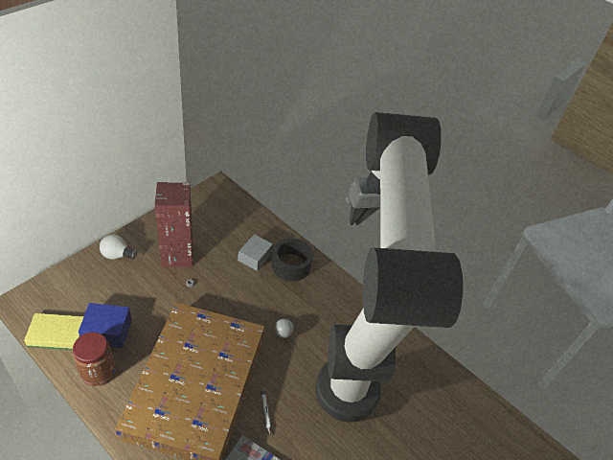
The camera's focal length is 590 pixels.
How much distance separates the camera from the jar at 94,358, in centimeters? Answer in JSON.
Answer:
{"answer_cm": 113}
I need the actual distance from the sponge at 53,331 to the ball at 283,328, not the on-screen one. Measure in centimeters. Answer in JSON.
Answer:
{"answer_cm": 49}
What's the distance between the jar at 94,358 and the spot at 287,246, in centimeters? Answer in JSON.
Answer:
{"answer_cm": 54}
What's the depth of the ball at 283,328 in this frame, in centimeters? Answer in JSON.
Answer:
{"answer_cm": 130}
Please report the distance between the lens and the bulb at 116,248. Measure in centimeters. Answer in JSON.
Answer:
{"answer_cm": 138}
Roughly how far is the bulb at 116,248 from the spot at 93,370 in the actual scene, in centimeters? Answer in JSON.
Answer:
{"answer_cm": 33}
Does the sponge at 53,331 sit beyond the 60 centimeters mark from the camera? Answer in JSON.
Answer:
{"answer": true}
